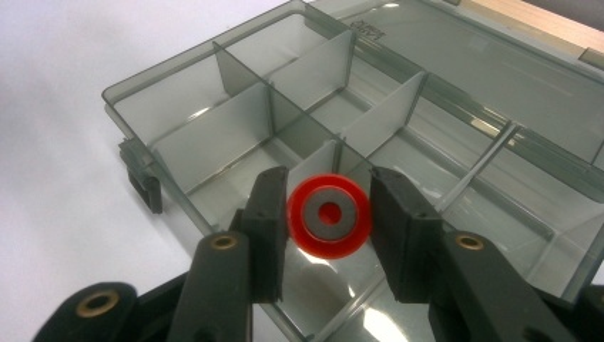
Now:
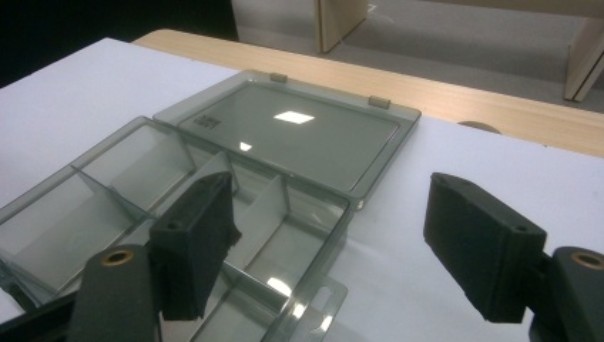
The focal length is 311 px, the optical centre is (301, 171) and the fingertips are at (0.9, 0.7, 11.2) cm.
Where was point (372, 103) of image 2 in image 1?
[585, 58]
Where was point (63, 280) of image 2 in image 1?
[191, 183]
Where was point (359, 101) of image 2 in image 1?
[562, 52]
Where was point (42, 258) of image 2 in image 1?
[181, 152]
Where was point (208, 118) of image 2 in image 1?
[369, 26]
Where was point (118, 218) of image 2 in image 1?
[261, 123]
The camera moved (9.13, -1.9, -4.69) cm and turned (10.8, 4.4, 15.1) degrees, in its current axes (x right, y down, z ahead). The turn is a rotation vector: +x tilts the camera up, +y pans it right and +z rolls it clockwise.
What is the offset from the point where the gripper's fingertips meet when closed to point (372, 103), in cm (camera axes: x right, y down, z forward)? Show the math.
Match in image 1: (585, 58)
Lens distortion: small
Corrected for the turn = (585, 58) rotated by (-10.8, -4.4, -15.1) degrees = (502, 67)
Shift in x = 502 - 372 = 130 px
Pixels from centre = 502 - 301 = 201 px
Depth = (focal length * move right - pixels from centre * move ahead) / shift = (311 * 9.13 - 201 * (-4.69)) / 130 = (2839.43 - (-942.69)) / 130 = 3782.12 / 130 = 29.1 cm
Right of the camera = (x - centre x) * depth / focal length = (372 - 301) * 29.1 / 311 = 6.6 cm
Down from the camera = (y - centre y) * depth / focal length = (103 - 171) * 29.1 / 311 = -6.4 cm
Offset = (right, down, depth) - fingertips = (6.6, -6.4, 29.1) - (0.9, 0.7, 11.2) = (5.7, -7.1, 17.9) cm
Would the fingertips close on that exact spot? no
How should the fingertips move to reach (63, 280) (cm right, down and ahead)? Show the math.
Match in image 1: (191, 183)
Lens distortion: small
Corrected for the turn = (191, 183) rotated by (-10.8, -4.4, -15.1) degrees = (175, 277)
Shift in x = 175 - 63 = 112 px
Pixels from centre = 175 - 301 = -126 px
Depth = (focal length * move right - pixels from centre * move ahead) / shift = (311 * 9.13 - (-126) * (-4.69)) / 112 = (2839.43 - 590.94) / 112 = 2248.49 / 112 = 20.1 cm
Right of the camera ≈ -15.6 cm
Down from the camera ≈ 7.1 cm
Offset = (right, down, depth) - fingertips = (-15.6, 7.1, 20.1) - (0.9, 0.7, 11.2) = (-16.5, 6.4, 8.9) cm
Would the fingertips close on that exact spot? no
